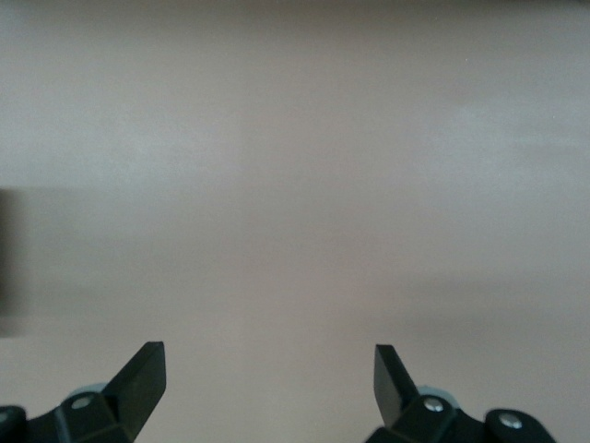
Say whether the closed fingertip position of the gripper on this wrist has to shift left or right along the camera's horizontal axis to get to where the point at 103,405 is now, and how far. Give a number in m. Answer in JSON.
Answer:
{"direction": "left", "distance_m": 0.050}

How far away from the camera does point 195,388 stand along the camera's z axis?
0.59 metres

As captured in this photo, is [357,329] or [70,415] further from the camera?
[357,329]

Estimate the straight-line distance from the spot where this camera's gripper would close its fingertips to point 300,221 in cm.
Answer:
42.3

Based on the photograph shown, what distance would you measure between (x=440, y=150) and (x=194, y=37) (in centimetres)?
43.8

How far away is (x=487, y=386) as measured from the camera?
0.59 meters

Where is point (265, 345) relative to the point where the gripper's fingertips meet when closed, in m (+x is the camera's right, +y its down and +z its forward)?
(-0.043, 0.143, 0.425)

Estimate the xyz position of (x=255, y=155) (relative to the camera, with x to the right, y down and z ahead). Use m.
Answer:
(-0.067, -0.109, 0.579)

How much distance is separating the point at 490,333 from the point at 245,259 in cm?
42.2

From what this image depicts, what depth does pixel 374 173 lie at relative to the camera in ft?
1.90

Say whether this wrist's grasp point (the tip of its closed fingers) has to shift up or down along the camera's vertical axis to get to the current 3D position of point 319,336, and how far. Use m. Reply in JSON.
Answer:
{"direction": "down", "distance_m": 0.127}

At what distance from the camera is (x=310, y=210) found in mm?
581

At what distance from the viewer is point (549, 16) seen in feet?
1.85

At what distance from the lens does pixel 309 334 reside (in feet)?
1.93

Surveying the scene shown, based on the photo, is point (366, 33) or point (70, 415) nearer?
point (70, 415)

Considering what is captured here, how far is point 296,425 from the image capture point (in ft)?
1.95

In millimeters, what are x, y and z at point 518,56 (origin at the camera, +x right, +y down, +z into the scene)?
(356, -267, 569)

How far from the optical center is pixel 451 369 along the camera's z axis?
0.59 m

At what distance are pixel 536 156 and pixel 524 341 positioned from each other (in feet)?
1.00

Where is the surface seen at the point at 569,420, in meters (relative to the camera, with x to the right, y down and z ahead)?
(0.450, 0.326, 0.586)

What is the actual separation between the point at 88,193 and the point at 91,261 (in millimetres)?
113

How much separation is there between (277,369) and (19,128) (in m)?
0.58

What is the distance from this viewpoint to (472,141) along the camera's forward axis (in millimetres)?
574

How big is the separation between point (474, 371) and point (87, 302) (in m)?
0.65
